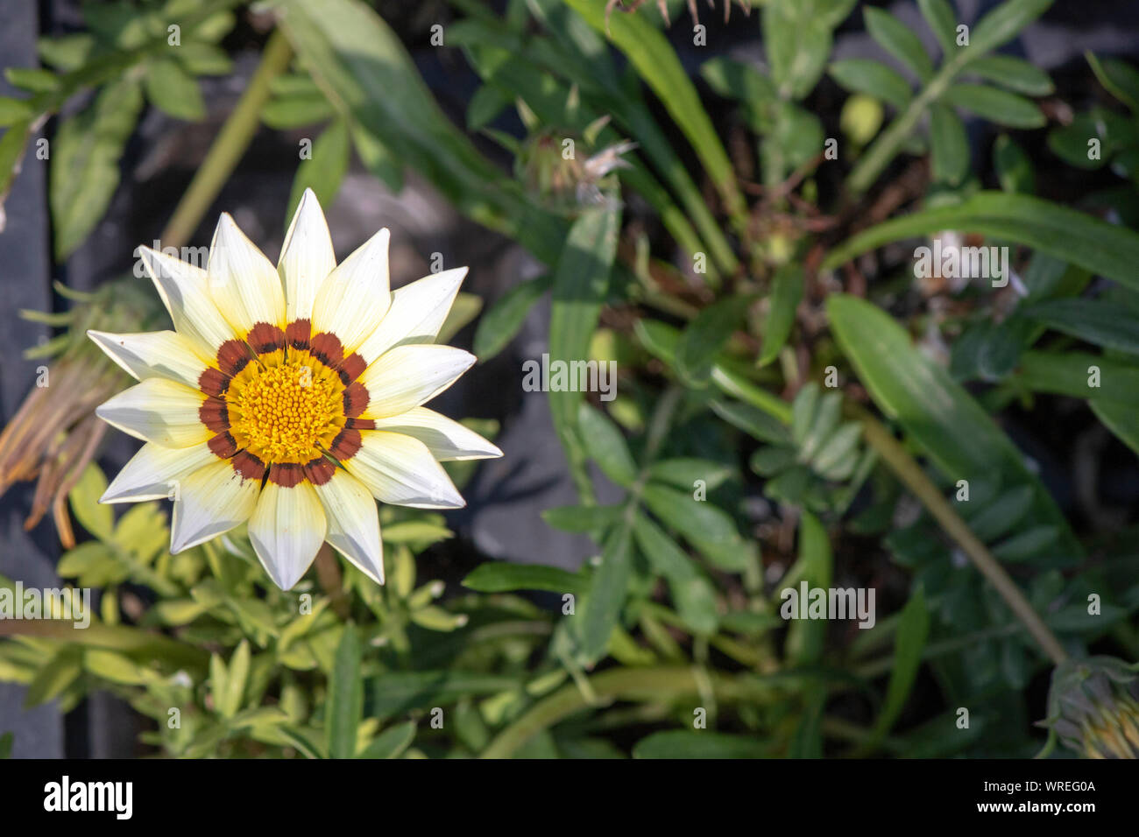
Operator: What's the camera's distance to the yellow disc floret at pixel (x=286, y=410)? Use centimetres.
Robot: 24.4
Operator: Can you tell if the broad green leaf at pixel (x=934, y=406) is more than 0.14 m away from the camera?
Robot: Yes
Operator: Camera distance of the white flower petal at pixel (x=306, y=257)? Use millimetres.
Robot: 235
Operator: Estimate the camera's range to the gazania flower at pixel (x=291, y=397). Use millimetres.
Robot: 245
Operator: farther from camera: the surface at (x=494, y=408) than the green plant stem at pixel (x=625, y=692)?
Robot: Yes
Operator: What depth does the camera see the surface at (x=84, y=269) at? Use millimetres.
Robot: 378
